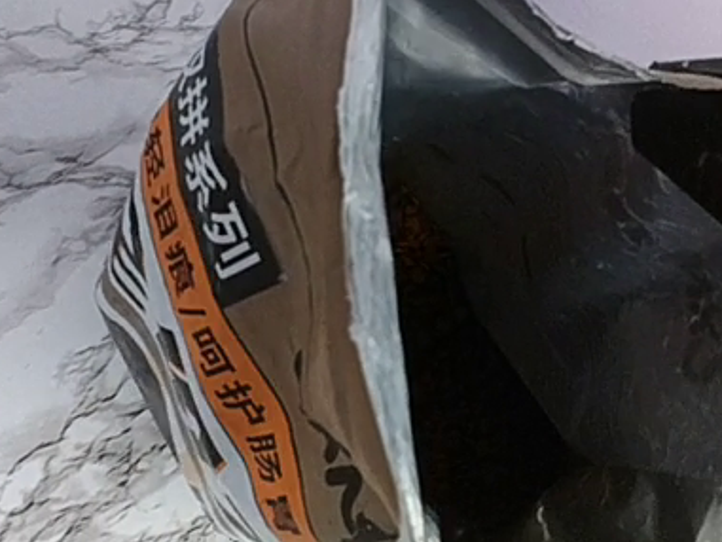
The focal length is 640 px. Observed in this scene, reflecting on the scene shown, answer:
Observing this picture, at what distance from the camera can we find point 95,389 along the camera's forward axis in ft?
1.099

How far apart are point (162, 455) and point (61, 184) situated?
6.83 inches

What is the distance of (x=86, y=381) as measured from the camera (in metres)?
0.334

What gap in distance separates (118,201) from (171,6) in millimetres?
177

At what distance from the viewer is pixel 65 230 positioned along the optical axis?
1.180 ft

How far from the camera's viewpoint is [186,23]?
1.504 feet

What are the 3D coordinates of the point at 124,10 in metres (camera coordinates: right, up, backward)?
(-0.184, 0.192, -0.436)

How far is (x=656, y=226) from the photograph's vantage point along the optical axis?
0.114 m

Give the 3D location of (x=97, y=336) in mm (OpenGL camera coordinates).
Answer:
(-151, -39, -346)

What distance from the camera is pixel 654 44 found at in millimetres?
550

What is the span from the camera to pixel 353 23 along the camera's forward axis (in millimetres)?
73

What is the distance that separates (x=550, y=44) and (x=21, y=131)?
1.207 feet

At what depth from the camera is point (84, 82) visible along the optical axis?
400 millimetres

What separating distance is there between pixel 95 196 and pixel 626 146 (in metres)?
0.342

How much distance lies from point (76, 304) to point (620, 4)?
55.3 centimetres

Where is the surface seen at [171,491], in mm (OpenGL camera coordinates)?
(-106, -122, -333)

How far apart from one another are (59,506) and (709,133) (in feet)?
1.105

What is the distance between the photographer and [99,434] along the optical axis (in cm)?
32.7
